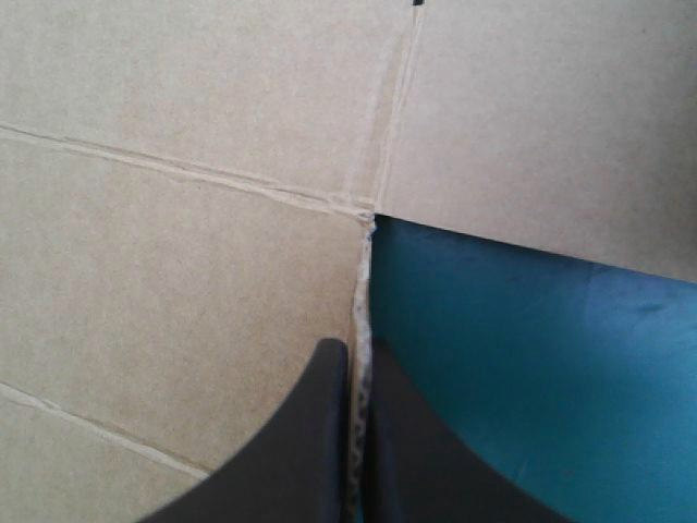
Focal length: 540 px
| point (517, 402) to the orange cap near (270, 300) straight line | Not in the image. |
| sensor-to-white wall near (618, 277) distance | No white wall visible. |
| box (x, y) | (164, 218) |
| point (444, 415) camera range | 17 centimetres. |
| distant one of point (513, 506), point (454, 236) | Point (454, 236). |
